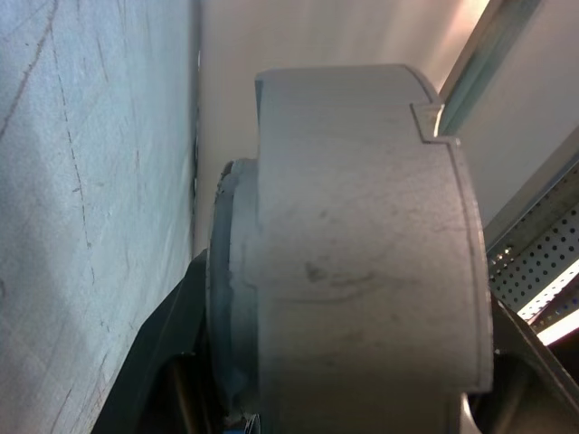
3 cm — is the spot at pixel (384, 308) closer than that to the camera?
No
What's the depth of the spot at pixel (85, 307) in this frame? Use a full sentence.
Along the camera's viewing axis, the spot at pixel (85, 307) is 17.3 cm out.
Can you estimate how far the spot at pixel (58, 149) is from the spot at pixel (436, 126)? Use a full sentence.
The segment joining the spot at pixel (436, 126) and the spot at pixel (58, 149) has a length of 12.8 cm.
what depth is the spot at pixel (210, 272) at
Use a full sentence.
The spot at pixel (210, 272) lies at roughly 6.6 cm from the camera.
